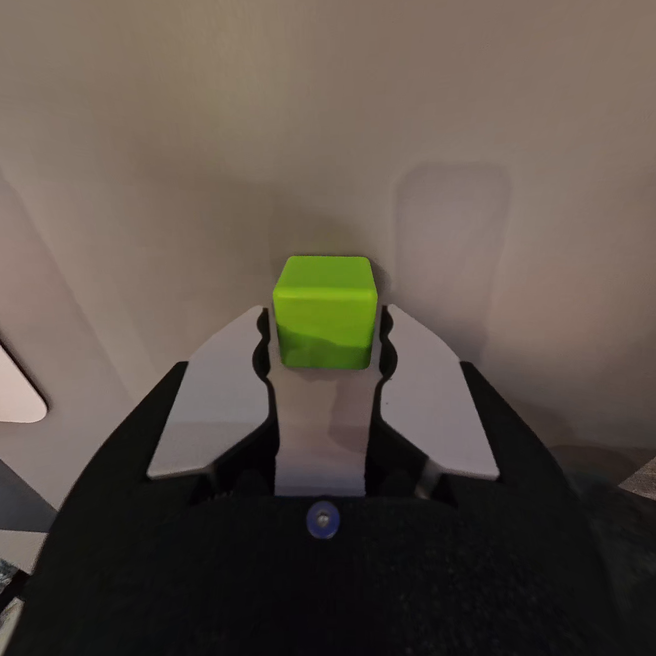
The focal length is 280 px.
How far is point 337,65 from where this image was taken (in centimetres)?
10.0

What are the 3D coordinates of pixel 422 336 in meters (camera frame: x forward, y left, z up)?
(0.103, -0.035, -0.003)

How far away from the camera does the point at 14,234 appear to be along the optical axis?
14.0 centimetres

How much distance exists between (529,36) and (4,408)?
1.238 ft

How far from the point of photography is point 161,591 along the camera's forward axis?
0.135 ft

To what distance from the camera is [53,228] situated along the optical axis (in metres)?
0.137

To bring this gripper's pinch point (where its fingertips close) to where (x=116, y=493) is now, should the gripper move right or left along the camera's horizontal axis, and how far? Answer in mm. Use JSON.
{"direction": "left", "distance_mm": 42}

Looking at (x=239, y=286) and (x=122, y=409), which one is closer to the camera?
(x=239, y=286)

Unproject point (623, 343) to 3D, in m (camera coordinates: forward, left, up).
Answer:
(0.162, -0.174, -0.009)

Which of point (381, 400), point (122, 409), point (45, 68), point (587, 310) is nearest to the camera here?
point (381, 400)

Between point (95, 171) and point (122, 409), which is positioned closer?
point (95, 171)

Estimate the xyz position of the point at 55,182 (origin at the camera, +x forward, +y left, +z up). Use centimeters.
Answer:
(12.6, 12.4, 6.6)

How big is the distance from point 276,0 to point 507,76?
85 mm

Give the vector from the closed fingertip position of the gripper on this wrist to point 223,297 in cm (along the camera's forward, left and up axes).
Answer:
(1.3, 5.8, 0.8)

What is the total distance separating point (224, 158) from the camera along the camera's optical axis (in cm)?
11.8

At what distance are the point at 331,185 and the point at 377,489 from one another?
0.850ft

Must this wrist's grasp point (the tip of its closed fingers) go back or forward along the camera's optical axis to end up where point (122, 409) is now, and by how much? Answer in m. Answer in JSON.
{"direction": "forward", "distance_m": 0.072}

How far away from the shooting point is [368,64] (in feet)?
0.327

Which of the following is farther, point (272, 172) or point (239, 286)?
point (239, 286)

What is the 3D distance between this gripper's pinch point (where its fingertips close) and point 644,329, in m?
0.181

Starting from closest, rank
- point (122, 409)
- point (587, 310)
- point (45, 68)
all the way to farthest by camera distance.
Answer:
point (45, 68), point (587, 310), point (122, 409)

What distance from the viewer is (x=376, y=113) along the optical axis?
0.107m

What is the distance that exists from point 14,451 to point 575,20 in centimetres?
46.3

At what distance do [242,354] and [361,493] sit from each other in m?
0.248

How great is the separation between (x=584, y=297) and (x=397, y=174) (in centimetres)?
12.1

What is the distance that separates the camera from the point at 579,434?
20.9cm

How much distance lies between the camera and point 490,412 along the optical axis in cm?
7.3
